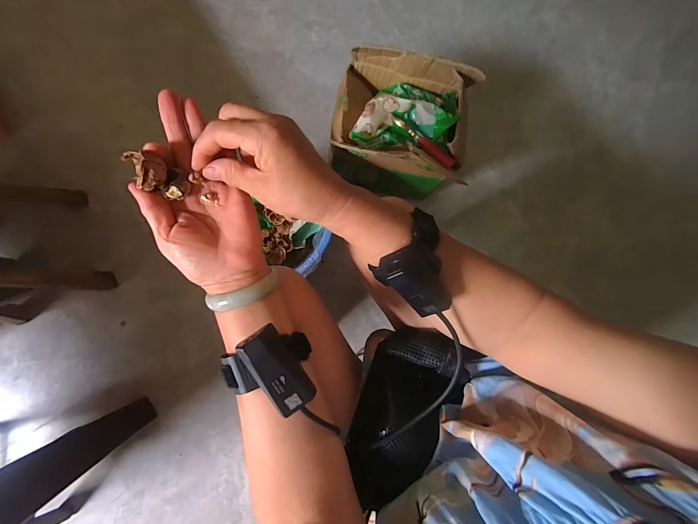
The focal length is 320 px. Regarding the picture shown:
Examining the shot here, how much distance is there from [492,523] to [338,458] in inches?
5.27

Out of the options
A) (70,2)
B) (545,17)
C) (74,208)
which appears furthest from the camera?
(545,17)

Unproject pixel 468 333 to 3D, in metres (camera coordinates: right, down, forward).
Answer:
(0.118, 0.070, 0.310)

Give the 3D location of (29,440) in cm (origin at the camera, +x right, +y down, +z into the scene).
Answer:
(-78.3, 43.7, 78.8)

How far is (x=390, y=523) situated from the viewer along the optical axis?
0.29 meters

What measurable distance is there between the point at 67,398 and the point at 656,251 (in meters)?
1.79

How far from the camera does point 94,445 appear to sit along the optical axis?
57.8cm

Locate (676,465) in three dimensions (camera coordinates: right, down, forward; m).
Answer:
(0.189, 0.117, 0.181)

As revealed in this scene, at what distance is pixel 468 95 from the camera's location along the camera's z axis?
3.286 feet

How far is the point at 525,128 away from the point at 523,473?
102.5cm

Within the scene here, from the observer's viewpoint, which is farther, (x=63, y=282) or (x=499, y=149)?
(x=499, y=149)

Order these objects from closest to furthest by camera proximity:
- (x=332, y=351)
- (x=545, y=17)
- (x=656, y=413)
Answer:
(x=656, y=413), (x=332, y=351), (x=545, y=17)

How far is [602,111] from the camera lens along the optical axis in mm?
1046

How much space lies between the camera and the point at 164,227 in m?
0.28

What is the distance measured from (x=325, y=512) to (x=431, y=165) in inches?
20.10

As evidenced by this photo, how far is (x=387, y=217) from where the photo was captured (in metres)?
0.28

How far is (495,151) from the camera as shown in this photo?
101.8cm

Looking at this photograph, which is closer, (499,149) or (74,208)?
(74,208)

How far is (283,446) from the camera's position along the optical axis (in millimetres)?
272

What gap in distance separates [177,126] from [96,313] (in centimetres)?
73.2

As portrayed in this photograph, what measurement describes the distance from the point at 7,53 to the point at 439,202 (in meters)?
1.18

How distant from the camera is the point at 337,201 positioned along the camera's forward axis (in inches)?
10.43
